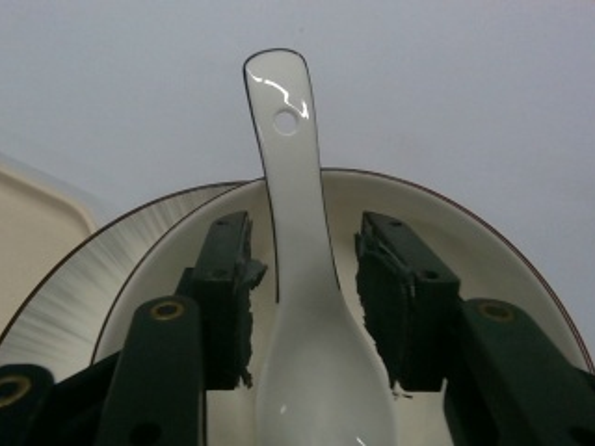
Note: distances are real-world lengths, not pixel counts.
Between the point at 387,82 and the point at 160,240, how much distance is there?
7.03 inches

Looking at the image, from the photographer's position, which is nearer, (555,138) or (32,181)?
(32,181)

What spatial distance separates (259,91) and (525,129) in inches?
6.57

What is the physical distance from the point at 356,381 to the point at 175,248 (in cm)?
7.0

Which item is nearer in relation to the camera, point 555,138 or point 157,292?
point 157,292

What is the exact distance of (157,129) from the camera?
20.7 cm

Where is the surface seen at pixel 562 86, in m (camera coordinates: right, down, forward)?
(0.142, -0.074, 0.226)

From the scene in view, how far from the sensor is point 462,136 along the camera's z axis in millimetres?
212

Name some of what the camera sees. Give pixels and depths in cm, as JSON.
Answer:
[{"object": "white bowl", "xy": [456, 212], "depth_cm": 11.0}, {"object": "brown-rimmed plate", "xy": [66, 300], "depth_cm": 14.5}, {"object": "white ceramic spoon", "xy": [281, 112], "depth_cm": 10.7}]

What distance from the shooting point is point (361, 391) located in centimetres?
12.1

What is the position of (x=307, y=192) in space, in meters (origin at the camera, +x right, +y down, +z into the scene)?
(0.003, -0.008, 0.110)

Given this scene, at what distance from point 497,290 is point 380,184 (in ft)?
0.137

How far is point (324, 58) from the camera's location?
0.753 feet

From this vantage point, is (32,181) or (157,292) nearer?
(157,292)

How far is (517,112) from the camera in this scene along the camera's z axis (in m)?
0.218

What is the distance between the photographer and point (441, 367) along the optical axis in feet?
0.255

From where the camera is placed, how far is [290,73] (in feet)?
0.354

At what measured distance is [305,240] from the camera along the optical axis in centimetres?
11.2
